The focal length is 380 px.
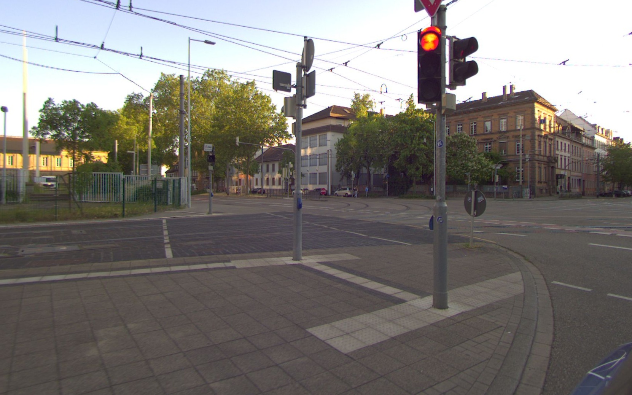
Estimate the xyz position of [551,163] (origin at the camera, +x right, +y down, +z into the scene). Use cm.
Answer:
(4066, -571, 6747)

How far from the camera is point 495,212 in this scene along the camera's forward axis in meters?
19.7

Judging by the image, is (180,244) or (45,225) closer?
(180,244)

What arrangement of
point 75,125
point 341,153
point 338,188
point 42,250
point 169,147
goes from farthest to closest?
point 169,147 → point 338,188 → point 341,153 → point 75,125 → point 42,250

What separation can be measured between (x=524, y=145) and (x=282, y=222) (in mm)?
56749

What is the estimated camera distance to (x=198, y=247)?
312 inches

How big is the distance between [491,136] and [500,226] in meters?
61.3

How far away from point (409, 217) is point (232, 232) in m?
8.54

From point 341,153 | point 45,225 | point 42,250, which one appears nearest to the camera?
point 42,250

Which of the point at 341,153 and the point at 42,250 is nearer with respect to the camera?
the point at 42,250

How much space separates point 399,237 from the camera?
9.90m

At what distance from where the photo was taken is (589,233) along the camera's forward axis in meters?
11.6

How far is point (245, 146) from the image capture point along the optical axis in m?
48.2

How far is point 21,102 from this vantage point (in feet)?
90.1

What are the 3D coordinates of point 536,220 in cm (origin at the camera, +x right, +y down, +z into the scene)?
(843, 85, 1499)

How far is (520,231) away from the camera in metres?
11.5

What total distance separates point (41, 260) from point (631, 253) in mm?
11468

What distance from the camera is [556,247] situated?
8.59 metres

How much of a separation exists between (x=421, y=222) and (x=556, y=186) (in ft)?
220

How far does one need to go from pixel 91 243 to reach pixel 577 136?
3781 inches

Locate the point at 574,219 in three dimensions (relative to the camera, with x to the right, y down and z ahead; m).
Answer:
(10.70, 0.85, 16.28)

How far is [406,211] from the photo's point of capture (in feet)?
69.1
